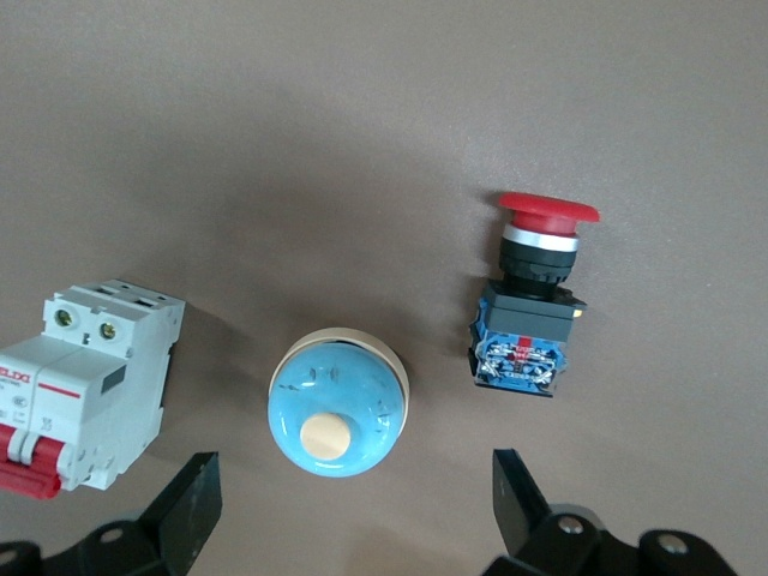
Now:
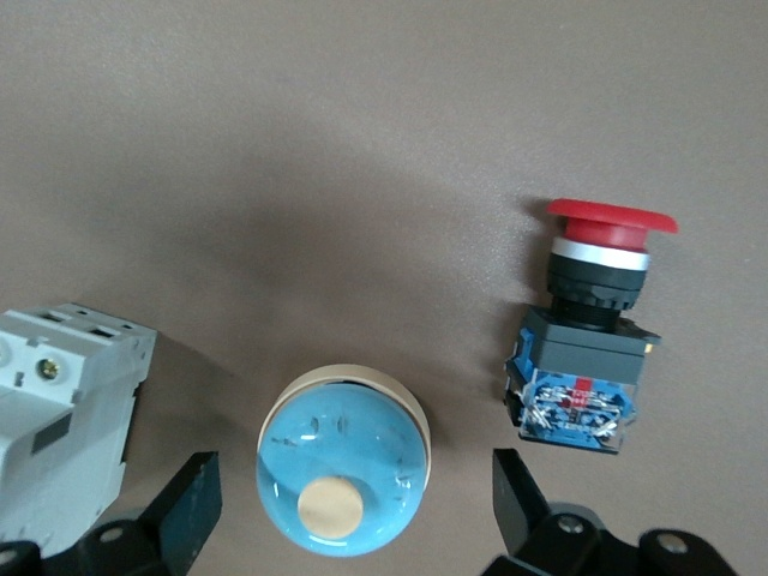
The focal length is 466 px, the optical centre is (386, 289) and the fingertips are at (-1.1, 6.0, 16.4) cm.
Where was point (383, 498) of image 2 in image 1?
[366, 430]
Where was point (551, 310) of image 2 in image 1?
[502, 283]
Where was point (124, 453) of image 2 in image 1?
[162, 399]
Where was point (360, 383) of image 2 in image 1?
[350, 342]
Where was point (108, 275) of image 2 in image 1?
[144, 255]
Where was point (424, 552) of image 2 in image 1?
[403, 474]
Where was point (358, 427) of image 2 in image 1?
[347, 376]
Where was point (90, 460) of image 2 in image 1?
[139, 403]
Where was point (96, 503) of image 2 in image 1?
[143, 437]
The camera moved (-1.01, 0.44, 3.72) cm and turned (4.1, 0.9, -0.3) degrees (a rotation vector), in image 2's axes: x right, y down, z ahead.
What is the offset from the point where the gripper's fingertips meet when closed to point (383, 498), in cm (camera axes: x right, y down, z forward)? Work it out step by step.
In image 1: (366, 430)
Lens distortion: small
Without the rotation = (366, 430) rotated by (-4.1, -0.9, 0.3) degrees = (357, 467)
Shift in y = 467 − 498 = -31 px
Pixels from centre = 467 − 289 = 178 px
Depth = (focal length × move down − pixels from centre × move ahead) ÷ shift = (466 × 0.44 − 178 × 3.72) ÷ (-31) = (205.04 − 662.16) ÷ (-31) = -457.12 ÷ (-31) = 14.7 cm
Right of the camera = (x − centre x) × depth ÷ focal length = (383 − 386) × 14.7 ÷ 466 = -0.1 cm
Down from the camera = (y − centre y) × depth ÷ focal length = (498 − 289) × 14.7 ÷ 466 = 6.6 cm
From the fingertips = (right, down, depth) − fingertips = (-0.1, 6.6, 14.7) − (-1.1, 6.0, 16.4) = (1.0, 0.6, -1.7) cm
Between the fingers? yes
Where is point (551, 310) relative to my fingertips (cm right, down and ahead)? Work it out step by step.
In image 1: (502, 283)
Lens distortion: small
Without the rotation = (502, 283) rotated by (-4.1, -0.9, 0.3) degrees = (494, 317)
Shift in x = 494 − 551 = -57 px
Pixels from centre = 494 − 386 = 108 px
Depth = (focal length × move right − pixels from centre × move ahead) ÷ shift = (466 × (-1.01) − 108 × 3.72) ÷ (-57) = (-470.66 − 401.76) ÷ (-57) = -872.42 ÷ (-57) = 15.3 cm
Right of the camera = (x − centre x) × depth ÷ focal length = (551 − 386) × 15.3 ÷ 466 = 5.4 cm
Down from the camera = (y − centre y) × depth ÷ focal length = (310 − 289) × 15.3 ÷ 466 = 0.7 cm
From the fingertips = (right, down, depth) − fingertips = (5.4, 0.7, 15.3) − (-1.1, 6.0, 16.4) = (6.5, -5.3, -1.1) cm
Between the fingers? no
